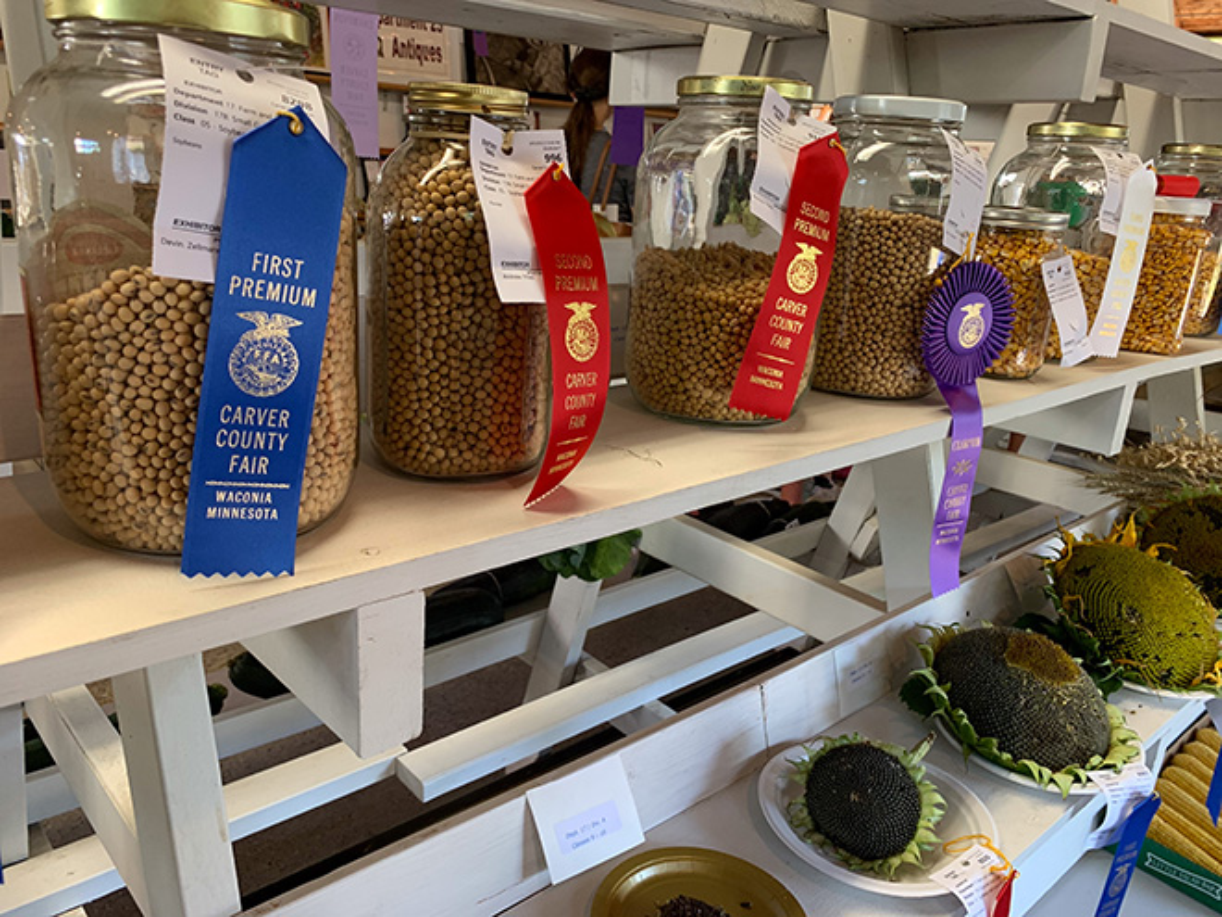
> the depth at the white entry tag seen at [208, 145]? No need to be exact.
61 cm
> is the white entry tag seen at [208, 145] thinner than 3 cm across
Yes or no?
no
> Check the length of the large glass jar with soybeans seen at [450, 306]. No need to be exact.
22 cm
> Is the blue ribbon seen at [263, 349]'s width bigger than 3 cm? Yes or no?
yes
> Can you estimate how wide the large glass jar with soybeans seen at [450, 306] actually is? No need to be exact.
10 cm
